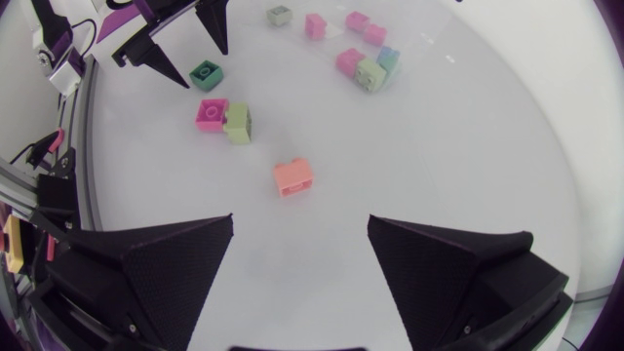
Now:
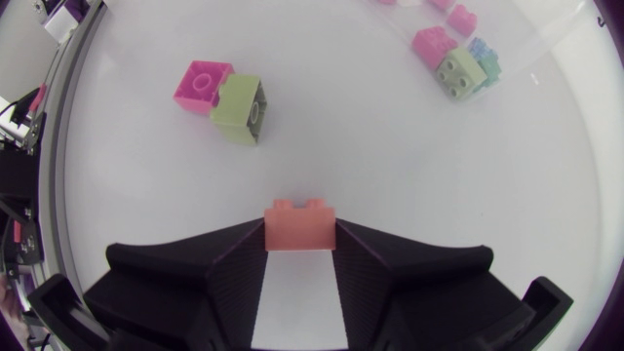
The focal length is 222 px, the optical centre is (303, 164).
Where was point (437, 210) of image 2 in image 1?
[368, 159]
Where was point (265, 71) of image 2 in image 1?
[248, 100]
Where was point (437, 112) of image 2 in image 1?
[357, 104]
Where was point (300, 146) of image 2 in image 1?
[276, 139]
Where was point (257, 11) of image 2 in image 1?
[232, 62]
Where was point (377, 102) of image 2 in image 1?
[317, 107]
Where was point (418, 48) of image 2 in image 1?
[339, 66]
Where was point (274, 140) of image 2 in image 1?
[260, 139]
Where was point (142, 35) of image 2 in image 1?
[148, 86]
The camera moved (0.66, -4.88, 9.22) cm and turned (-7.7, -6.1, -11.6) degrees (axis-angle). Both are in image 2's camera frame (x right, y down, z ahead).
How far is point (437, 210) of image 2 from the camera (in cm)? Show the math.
In image 1: (368, 159)
Lens distortion: too large to triangulate
Estimated depth ≈ 12.6 cm
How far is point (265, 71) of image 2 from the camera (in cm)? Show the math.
In image 1: (248, 100)
Lens distortion: too large to triangulate
Estimated depth ≈ 15.0 cm
